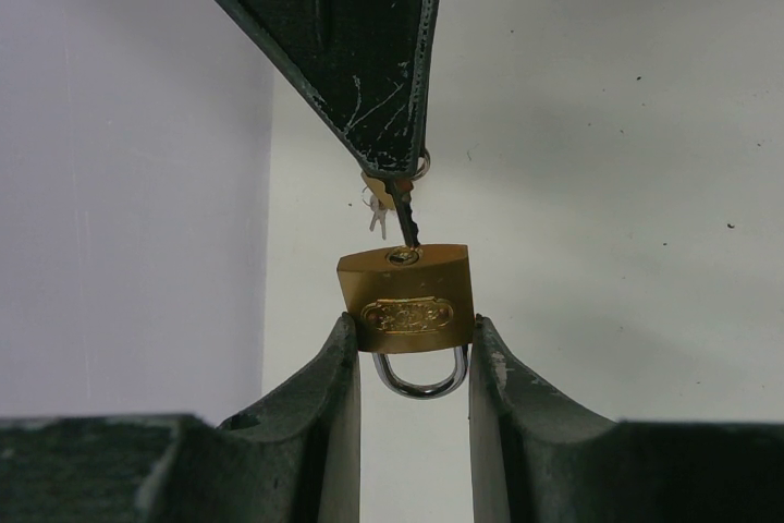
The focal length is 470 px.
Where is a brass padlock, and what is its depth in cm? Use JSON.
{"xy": [404, 283], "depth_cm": 12.7}
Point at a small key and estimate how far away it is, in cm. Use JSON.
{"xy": [379, 218], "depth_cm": 51.3}
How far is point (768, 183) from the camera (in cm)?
25.8
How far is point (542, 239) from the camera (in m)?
0.368
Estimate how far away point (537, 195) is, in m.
0.368
